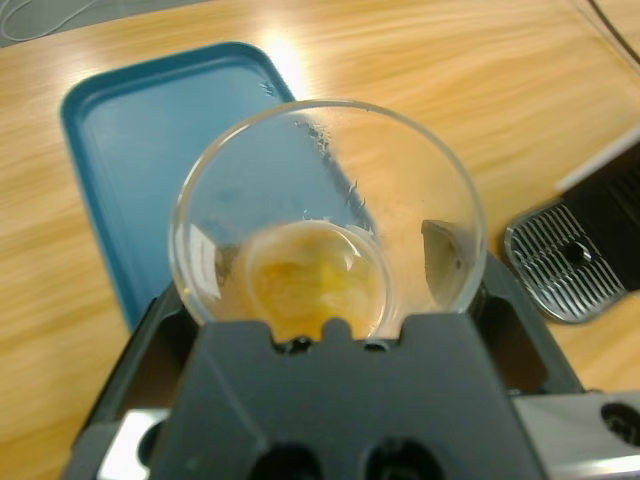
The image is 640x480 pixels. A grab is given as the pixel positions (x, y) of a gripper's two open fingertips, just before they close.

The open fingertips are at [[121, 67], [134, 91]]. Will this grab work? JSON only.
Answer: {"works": true}

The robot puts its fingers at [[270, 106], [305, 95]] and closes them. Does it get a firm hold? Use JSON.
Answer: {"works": true}

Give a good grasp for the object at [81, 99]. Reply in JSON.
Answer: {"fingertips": [[140, 54], [157, 95]]}

